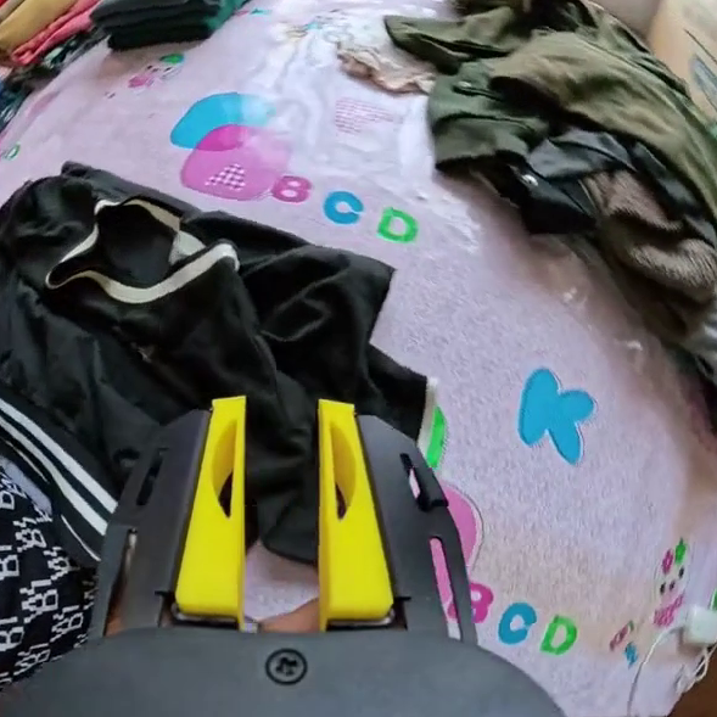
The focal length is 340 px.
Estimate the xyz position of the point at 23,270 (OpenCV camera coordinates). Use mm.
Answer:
(-400, -127, 282)

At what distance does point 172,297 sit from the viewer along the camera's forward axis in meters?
0.284

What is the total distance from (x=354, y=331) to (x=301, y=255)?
0.090 meters

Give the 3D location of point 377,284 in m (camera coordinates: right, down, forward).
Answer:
(0.020, -0.071, 0.331)

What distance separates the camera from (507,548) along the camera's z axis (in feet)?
0.993

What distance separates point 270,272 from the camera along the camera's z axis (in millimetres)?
316

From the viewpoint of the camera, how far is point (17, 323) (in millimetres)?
267

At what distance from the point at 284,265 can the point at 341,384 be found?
124mm

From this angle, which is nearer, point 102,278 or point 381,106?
point 102,278

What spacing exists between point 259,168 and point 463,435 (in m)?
0.393

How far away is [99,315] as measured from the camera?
0.290 meters

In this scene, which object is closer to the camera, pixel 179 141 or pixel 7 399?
pixel 7 399

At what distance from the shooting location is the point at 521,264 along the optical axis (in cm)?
39.3

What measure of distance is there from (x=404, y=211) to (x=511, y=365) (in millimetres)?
215

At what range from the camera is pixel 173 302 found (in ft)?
0.930

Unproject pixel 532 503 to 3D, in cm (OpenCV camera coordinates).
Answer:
(18.8, 14.1, 31.9)

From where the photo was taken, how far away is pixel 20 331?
26.4 cm

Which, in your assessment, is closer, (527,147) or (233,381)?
(233,381)

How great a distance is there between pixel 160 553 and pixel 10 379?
395mm

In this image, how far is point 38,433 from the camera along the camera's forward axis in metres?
0.234

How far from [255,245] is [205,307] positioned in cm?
9.6
